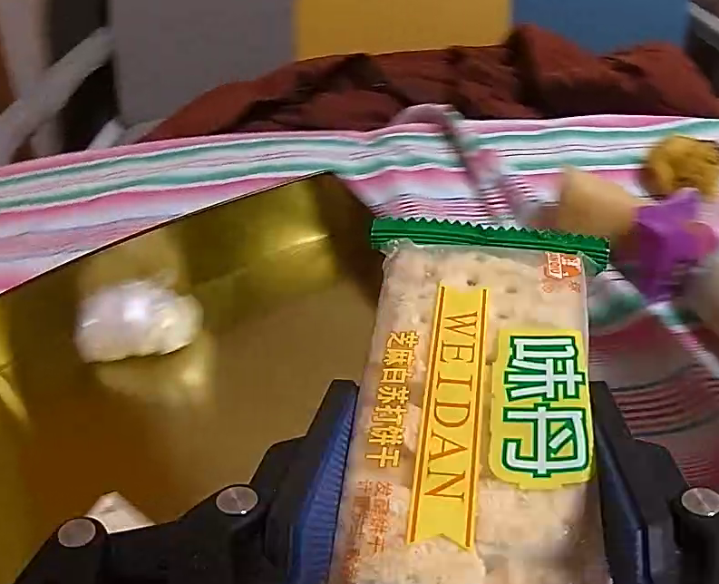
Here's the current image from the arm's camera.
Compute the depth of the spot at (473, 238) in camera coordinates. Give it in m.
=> That's 0.132 m.
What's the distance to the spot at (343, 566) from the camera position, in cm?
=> It's about 8.7 cm away.
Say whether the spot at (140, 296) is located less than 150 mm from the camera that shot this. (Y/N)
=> N.
